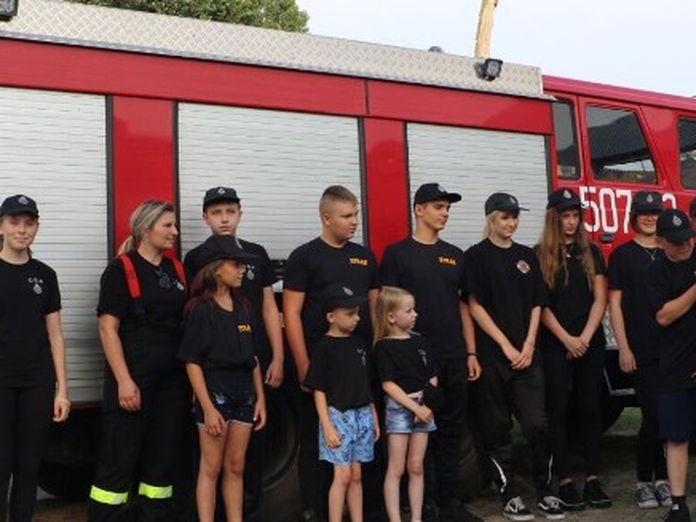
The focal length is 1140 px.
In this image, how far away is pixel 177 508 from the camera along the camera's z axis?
6.54m

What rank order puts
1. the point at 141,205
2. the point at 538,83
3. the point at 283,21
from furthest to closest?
the point at 283,21
the point at 538,83
the point at 141,205

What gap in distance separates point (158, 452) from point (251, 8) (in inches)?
651

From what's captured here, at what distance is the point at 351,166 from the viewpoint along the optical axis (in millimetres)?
6926

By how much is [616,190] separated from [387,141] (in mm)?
2126

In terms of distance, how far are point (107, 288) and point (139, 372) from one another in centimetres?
45

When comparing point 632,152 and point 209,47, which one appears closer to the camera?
point 209,47

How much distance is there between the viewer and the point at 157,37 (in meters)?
6.35

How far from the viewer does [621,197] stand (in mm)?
8323

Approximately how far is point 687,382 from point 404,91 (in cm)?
265

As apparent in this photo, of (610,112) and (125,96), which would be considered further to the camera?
(610,112)

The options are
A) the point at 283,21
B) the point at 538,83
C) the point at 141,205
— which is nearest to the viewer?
the point at 141,205

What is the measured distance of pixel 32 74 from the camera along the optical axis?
5896 mm

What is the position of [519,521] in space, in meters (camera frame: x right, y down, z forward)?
(0.97, 1.46, 6.48)

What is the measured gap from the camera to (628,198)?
27.4 ft

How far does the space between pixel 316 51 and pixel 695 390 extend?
2.98m

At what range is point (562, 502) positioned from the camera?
672 cm

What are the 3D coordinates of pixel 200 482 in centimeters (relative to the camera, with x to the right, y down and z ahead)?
(-74, 111, 585)

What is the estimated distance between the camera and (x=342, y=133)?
6923mm

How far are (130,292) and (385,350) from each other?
139 centimetres

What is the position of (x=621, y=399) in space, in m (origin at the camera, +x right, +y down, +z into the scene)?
(2.12, 1.08, 8.84)

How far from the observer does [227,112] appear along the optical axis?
6510mm
